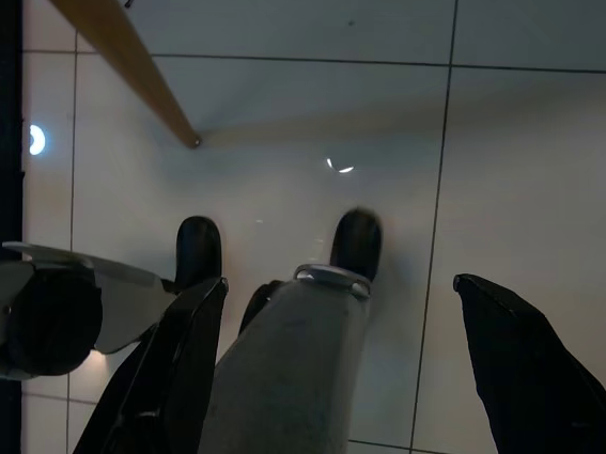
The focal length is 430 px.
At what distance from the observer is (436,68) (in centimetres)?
62.5

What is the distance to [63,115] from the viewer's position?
0.70 meters

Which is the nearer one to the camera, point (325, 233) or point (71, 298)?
point (71, 298)

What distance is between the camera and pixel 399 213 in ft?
2.08

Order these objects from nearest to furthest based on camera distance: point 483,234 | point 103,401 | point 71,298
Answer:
point 103,401 → point 71,298 → point 483,234

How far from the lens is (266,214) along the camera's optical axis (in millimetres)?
651

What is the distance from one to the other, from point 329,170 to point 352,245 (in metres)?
0.12

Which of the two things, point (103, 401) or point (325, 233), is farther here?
point (325, 233)

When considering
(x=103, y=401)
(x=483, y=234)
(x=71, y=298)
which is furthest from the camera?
(x=483, y=234)

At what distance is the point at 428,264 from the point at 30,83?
699mm

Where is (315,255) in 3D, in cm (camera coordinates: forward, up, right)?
(64.4, -4.3, 1.9)

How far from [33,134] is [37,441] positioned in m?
0.52

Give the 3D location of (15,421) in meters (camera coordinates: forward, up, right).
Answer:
(0.749, -0.336, -0.496)

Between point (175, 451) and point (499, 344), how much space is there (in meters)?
0.07

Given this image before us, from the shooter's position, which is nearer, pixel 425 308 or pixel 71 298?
pixel 71 298

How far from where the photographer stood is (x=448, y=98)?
62.5 cm

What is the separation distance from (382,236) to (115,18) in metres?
0.44

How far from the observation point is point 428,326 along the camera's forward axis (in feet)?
2.11

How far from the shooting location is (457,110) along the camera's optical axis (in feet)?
2.04

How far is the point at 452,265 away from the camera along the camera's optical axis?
2.049 feet

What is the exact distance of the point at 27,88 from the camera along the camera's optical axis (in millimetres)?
711

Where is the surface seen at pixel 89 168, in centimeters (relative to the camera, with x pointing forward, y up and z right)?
(68.9, 9.4, -34.0)

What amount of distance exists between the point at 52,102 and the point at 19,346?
52.7 centimetres
